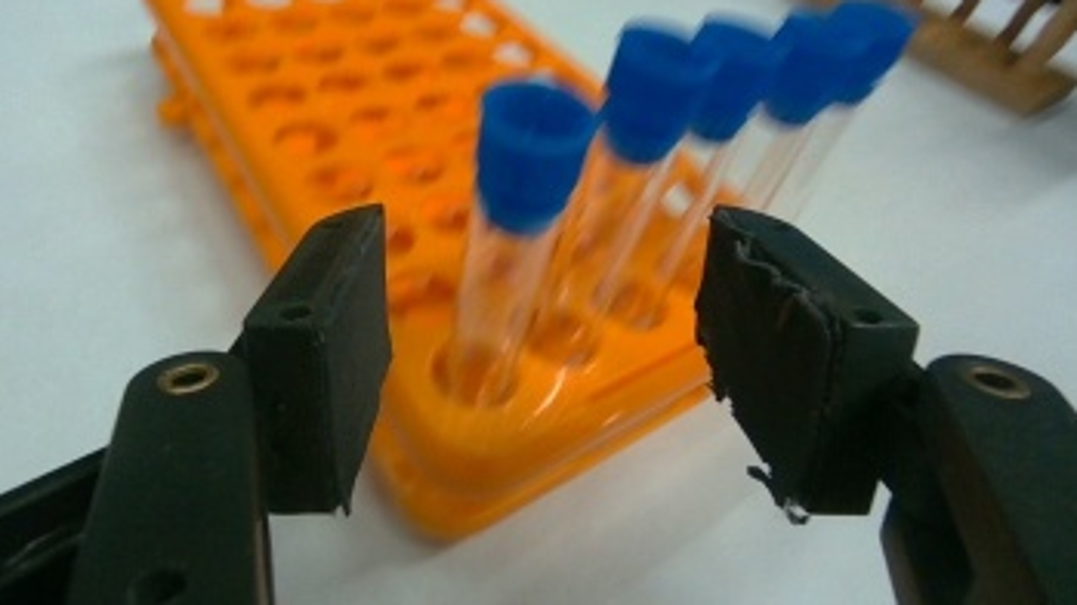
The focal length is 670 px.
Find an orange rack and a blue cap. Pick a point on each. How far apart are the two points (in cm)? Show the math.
Orange rack: at (331, 44), depth ≈ 23.3 cm
Blue cap: at (535, 121), depth ≈ 9.4 cm
Offset in the image plane ≈ 7.9 cm
Depth offset = 23.3 - 9.4 = 13.9 cm
Total distance = sqrt(offset in the image plane^2 + depth offset^2) = sqrt(7.9^2 + 13.9^2) = 16.0 cm
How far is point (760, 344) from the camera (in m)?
0.086
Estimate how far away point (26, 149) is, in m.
0.243
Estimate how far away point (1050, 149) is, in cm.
35.3
